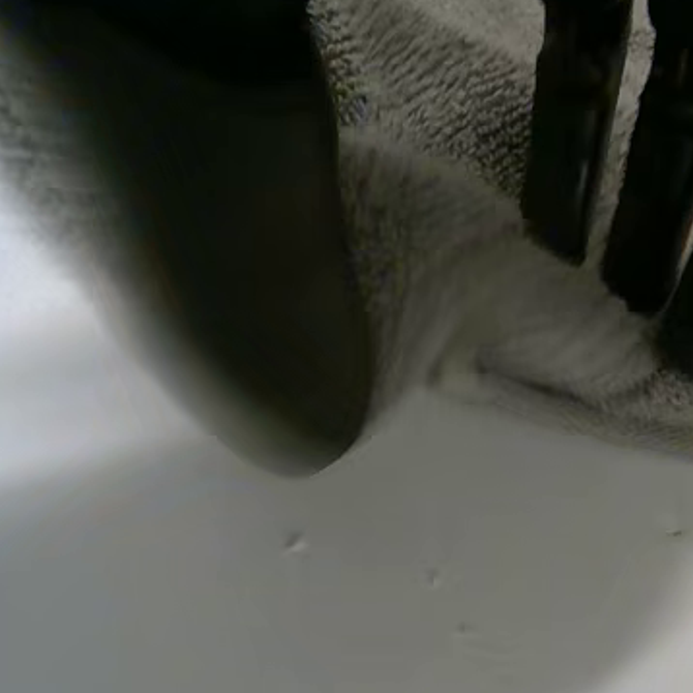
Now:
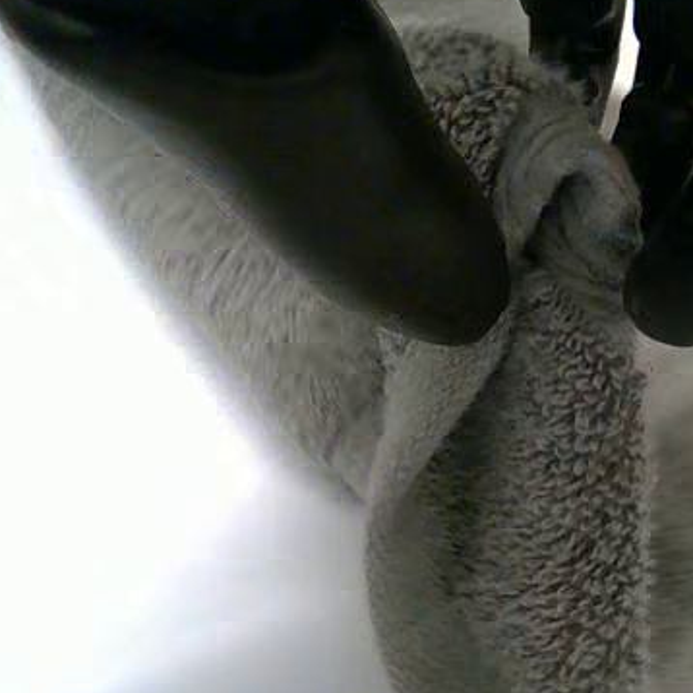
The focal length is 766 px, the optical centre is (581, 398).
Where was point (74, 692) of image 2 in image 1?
[50, 298]
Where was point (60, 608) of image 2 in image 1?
[27, 212]
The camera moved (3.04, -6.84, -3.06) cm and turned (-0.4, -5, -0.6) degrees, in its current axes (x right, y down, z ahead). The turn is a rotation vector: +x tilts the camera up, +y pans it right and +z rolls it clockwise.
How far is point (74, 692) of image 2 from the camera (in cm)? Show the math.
Same point in image 1: (50, 298)
Lens distortion: too large to triangulate
Depth by eye ≈ 13.8 cm
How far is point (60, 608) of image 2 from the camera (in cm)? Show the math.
Same point in image 1: (27, 212)
Lens distortion: too large to triangulate
Depth by eye ≈ 14.4 cm
